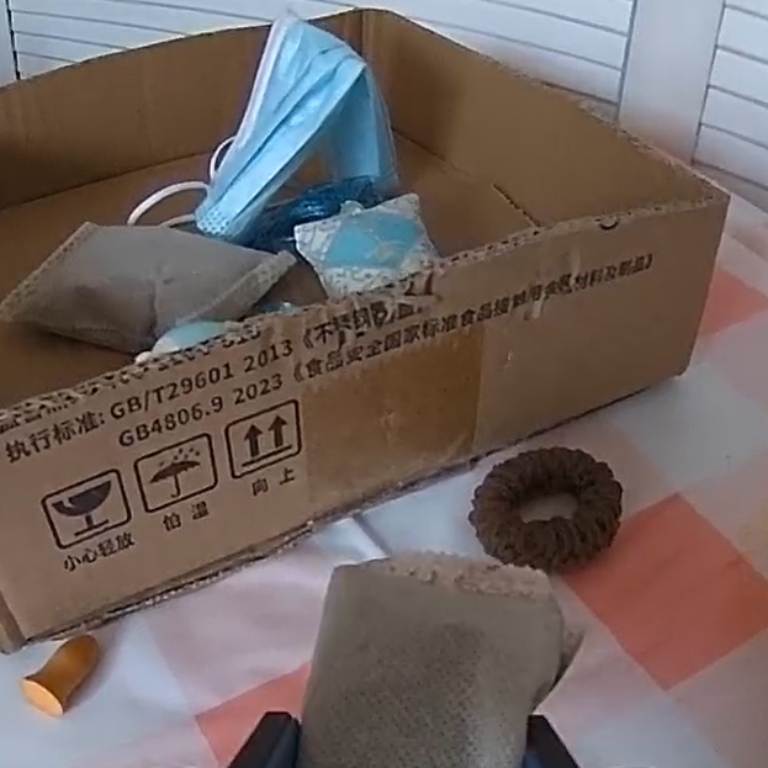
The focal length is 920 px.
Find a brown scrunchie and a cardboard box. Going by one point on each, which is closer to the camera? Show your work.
Brown scrunchie: pixel (565, 471), depth: about 27.7 cm
Cardboard box: pixel (79, 482), depth: about 20.8 cm
Compare the depths: 20.8 < 27.7
Answer: cardboard box
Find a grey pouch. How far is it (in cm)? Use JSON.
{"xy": [112, 287], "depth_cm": 29.0}
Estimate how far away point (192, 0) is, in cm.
68.6
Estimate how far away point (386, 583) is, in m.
0.17
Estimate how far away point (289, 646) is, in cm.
24.6
